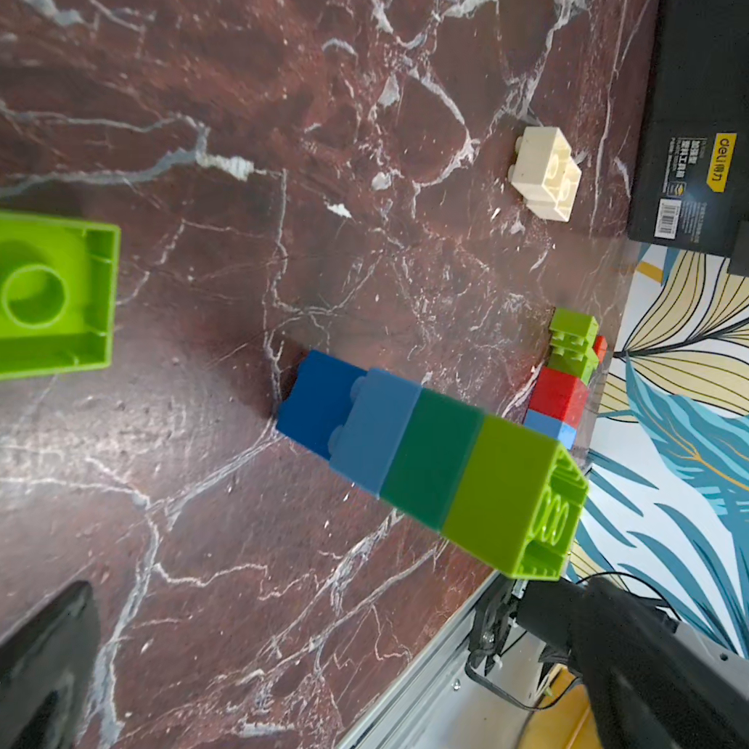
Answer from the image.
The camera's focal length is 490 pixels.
How far left or right, up or down, and forward or back must the fingertips move to reach the green brick at (443,428)?
=> right: 1.1 inches; up: 0.2 inches; forward: 1.7 inches
